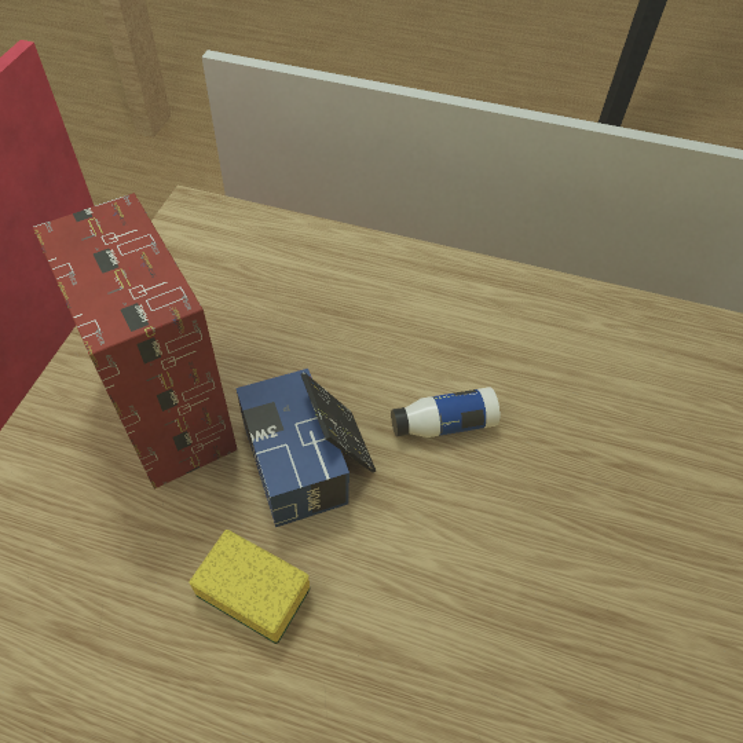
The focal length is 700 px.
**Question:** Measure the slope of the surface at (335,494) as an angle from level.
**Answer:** About 90°

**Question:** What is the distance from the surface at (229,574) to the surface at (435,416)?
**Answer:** About 26 cm

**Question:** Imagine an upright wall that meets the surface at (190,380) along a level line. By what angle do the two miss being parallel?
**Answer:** About 0°

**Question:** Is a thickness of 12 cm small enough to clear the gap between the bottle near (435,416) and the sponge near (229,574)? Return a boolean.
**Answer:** True

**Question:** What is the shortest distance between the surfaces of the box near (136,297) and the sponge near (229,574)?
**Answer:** About 9 cm

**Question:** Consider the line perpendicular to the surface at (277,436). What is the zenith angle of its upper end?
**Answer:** About 0°

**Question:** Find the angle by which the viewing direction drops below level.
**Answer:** About 54°

